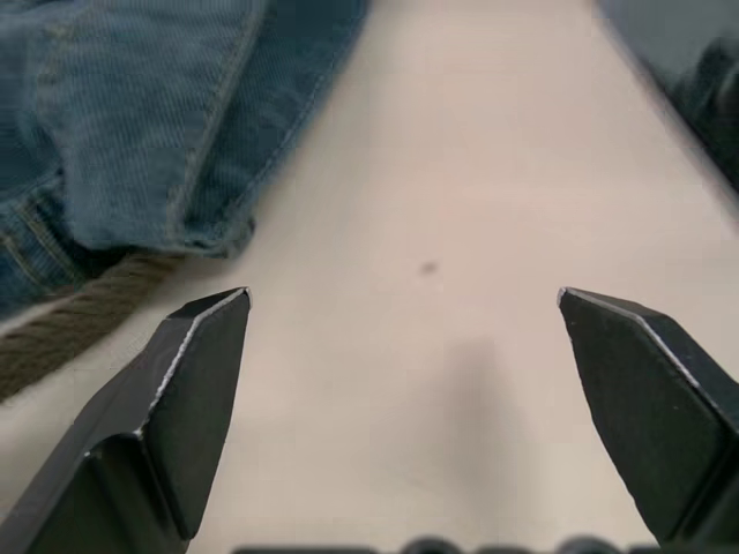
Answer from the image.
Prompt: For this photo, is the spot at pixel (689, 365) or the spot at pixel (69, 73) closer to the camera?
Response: spot at pixel (689, 365)

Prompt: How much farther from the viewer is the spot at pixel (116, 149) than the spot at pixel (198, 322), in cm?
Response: 6.1

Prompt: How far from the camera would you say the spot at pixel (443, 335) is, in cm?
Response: 12.4

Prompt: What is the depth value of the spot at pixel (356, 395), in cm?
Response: 11.5

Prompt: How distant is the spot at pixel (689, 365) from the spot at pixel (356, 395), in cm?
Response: 7.3

